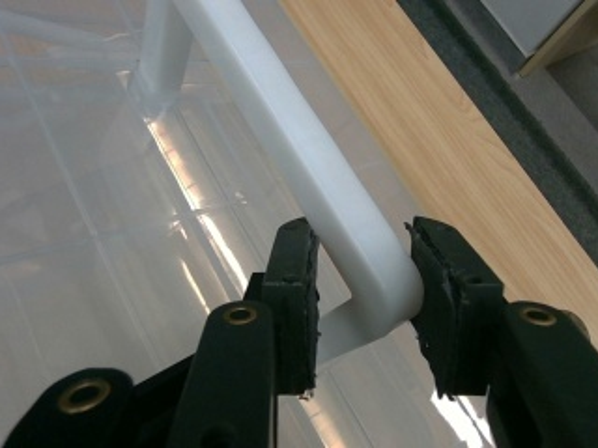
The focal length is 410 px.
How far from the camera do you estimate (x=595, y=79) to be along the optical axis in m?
1.42

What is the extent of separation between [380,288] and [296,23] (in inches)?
17.04

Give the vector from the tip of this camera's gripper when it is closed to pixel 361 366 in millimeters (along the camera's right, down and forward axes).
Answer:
(35, 109, 217)

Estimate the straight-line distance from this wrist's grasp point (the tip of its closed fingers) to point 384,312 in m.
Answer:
0.02

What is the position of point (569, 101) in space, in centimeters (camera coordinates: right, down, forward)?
(94.4, -42.8, 134.5)

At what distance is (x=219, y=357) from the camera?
62 mm

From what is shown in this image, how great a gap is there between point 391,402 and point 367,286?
272mm

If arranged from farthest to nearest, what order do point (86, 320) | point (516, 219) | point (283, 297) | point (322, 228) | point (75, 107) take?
point (516, 219), point (75, 107), point (86, 320), point (322, 228), point (283, 297)

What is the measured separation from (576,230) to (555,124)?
1.251ft

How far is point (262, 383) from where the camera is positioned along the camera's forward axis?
0.184ft

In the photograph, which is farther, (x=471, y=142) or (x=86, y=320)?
(x=471, y=142)

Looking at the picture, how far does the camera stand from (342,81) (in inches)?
17.07

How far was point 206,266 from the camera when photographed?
32.0 centimetres

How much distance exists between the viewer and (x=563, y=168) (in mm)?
1231

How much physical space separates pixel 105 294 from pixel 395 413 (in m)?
0.24

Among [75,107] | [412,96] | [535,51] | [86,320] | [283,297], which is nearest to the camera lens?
[283,297]

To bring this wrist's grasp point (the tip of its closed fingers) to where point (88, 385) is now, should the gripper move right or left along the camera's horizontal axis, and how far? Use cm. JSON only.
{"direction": "left", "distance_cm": 4.7}

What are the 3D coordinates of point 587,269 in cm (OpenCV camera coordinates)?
(30.4, 4.8, 40.3)

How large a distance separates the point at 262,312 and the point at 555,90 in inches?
64.73

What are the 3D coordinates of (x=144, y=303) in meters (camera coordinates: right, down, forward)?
(-0.110, 0.057, 0.299)

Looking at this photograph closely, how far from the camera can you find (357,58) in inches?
17.64

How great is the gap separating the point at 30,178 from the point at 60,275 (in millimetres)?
79

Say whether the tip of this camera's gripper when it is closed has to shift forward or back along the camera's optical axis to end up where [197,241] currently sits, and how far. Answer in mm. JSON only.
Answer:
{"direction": "forward", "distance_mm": 214}

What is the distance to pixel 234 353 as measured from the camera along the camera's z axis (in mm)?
62

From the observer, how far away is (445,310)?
0.08m

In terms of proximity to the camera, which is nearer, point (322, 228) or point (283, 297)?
point (283, 297)
